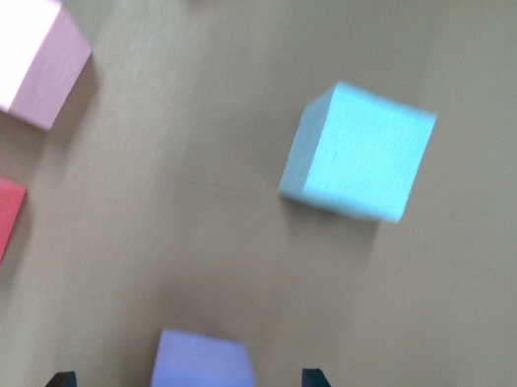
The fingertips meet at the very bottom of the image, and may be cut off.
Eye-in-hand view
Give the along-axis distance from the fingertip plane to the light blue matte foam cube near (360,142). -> 5.2 cm.
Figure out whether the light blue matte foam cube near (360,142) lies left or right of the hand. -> Right.
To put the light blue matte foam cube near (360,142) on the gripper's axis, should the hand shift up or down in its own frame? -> Up.
